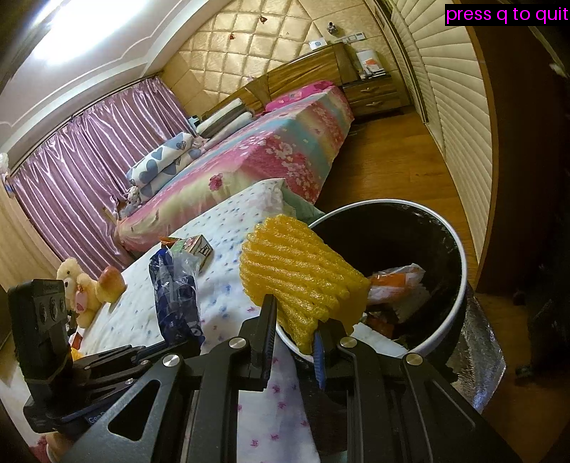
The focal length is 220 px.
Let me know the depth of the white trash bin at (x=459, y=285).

13.5 centimeters

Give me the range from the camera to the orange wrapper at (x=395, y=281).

24.4 centimeters

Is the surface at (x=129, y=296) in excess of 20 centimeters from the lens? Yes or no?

yes

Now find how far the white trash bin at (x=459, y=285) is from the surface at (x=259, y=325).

15.5 centimeters

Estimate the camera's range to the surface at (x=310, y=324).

9.4 centimeters

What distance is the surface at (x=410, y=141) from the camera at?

123.9 centimeters

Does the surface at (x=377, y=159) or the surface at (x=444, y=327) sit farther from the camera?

the surface at (x=377, y=159)

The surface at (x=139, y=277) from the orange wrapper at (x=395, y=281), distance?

51.9 centimeters

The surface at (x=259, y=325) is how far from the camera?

9.0 centimeters

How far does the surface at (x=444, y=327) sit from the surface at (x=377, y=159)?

136.4 centimeters

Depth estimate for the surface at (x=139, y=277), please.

42.9 centimeters

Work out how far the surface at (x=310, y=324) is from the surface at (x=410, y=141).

159.9 centimeters

